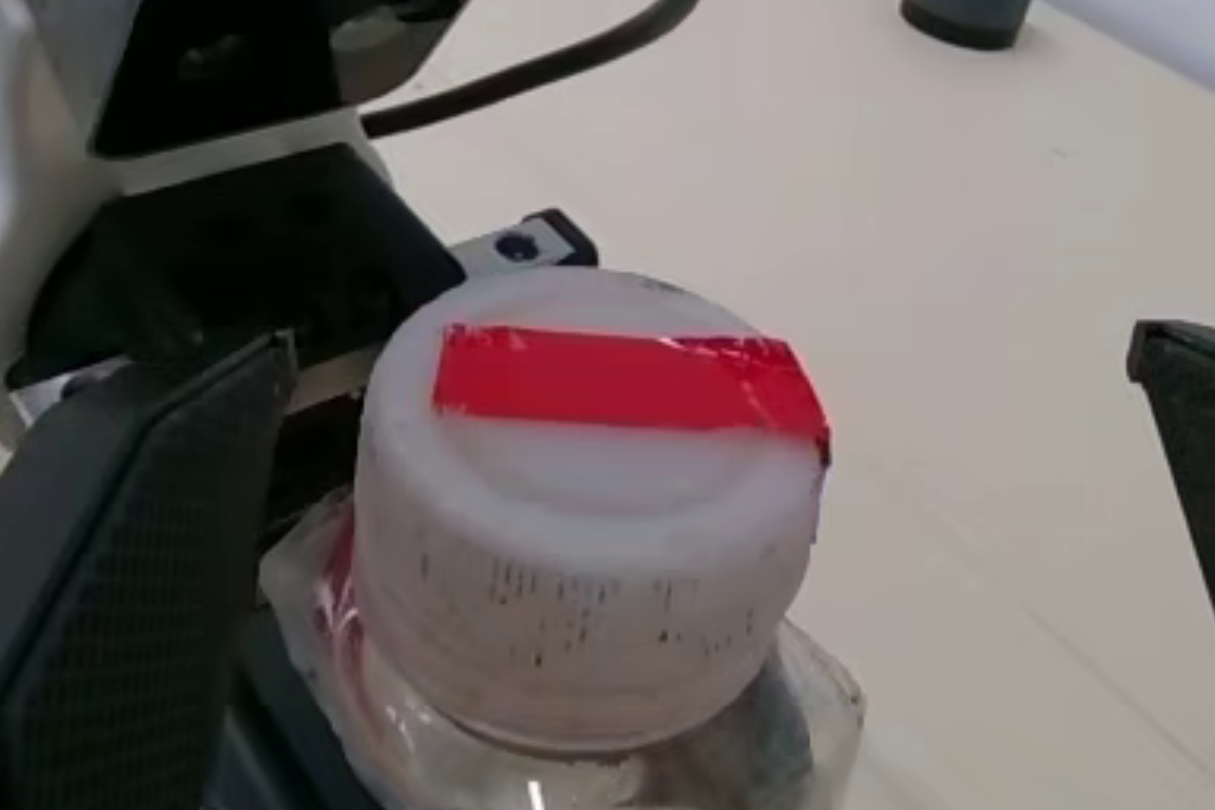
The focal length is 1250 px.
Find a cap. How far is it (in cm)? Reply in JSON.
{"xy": [577, 583], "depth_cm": 9.9}
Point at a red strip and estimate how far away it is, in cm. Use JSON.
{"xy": [577, 362], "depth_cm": 11.4}
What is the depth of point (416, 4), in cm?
14.9
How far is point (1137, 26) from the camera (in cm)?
73.8
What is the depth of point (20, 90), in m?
0.152
